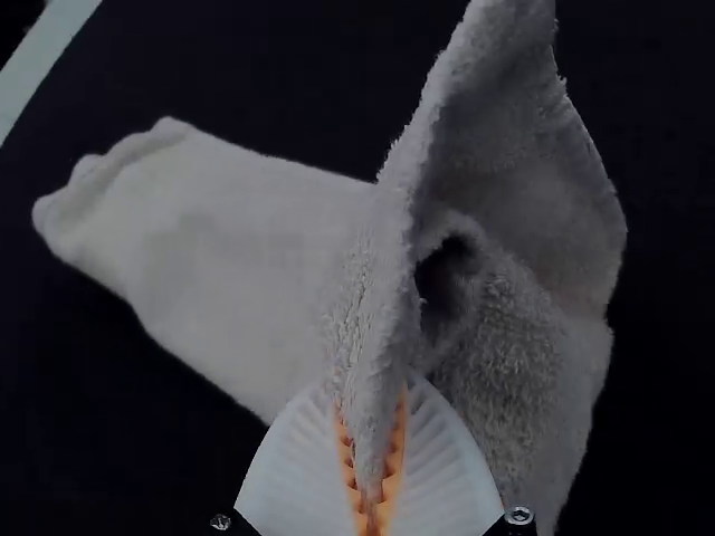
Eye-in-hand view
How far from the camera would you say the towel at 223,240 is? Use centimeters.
Depth: 27.2 cm.
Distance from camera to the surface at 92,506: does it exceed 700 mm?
nope
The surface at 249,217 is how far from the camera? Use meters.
About 0.271 m.
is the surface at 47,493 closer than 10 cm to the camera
nope
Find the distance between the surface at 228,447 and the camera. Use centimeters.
Around 26.2 cm.
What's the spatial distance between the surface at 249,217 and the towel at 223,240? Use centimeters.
approx 1.6 cm
